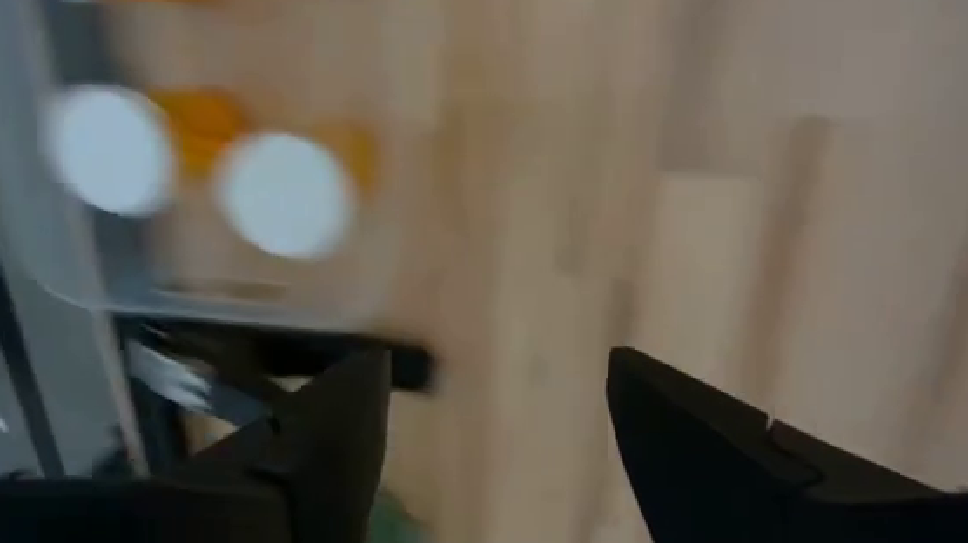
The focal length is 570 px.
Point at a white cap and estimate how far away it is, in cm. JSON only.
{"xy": [108, 141], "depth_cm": 18.3}
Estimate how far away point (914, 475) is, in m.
0.28
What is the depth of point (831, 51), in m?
0.22
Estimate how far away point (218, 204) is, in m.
0.26
